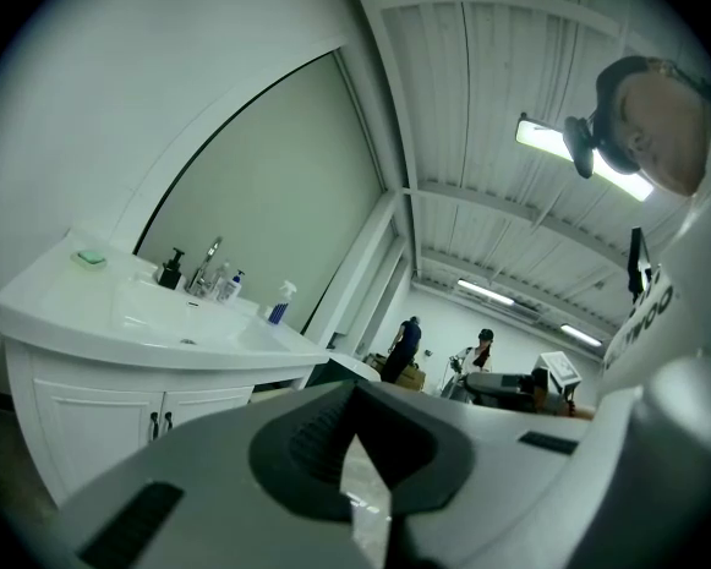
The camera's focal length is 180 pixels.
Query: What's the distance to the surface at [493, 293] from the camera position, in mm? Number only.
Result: 2956
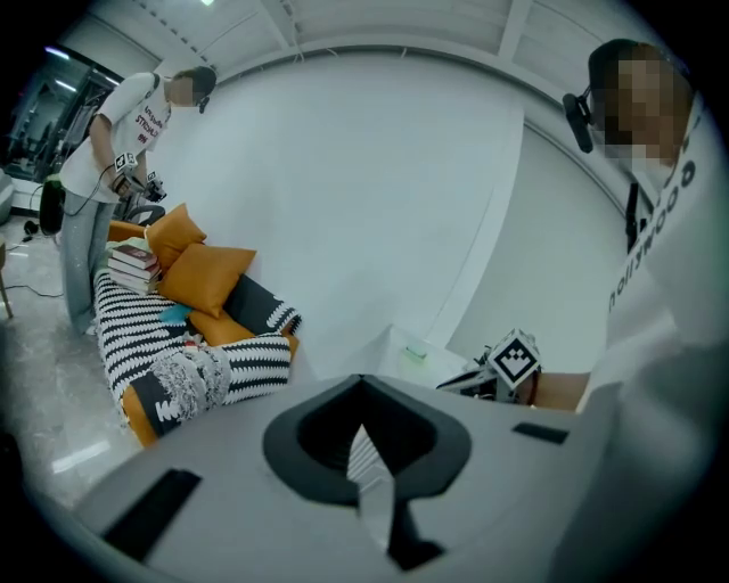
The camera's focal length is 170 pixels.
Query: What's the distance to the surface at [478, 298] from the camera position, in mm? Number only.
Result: 784
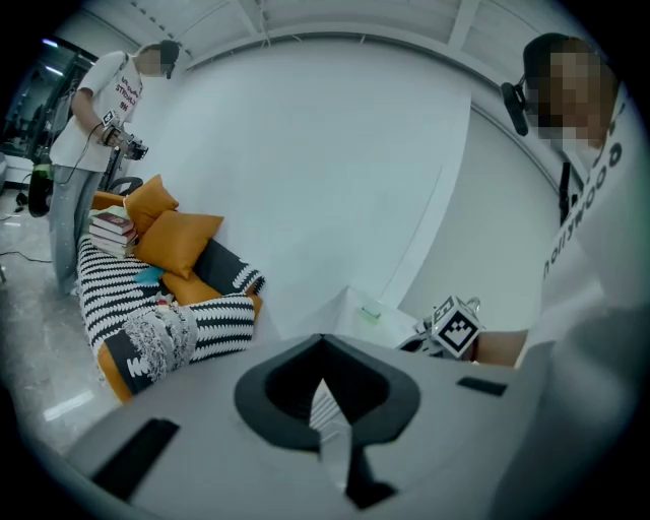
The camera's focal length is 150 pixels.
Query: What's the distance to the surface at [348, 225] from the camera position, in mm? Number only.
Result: 662
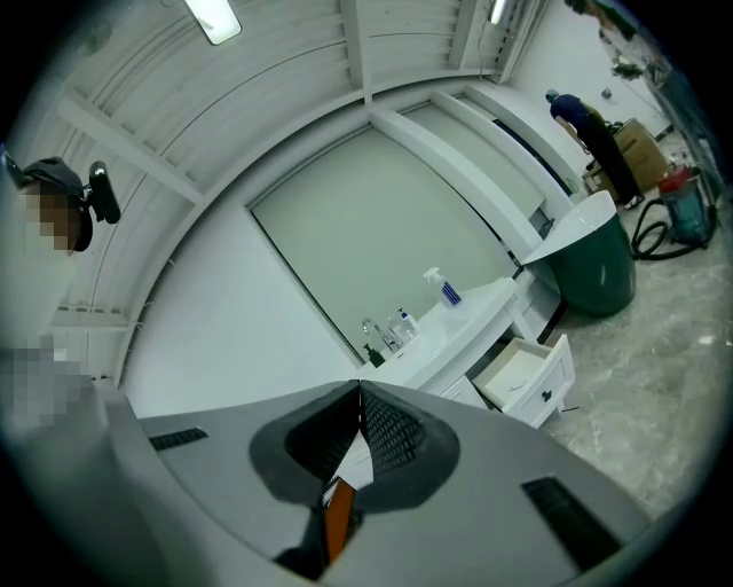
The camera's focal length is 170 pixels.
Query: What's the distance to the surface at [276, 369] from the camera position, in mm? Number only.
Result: 1048
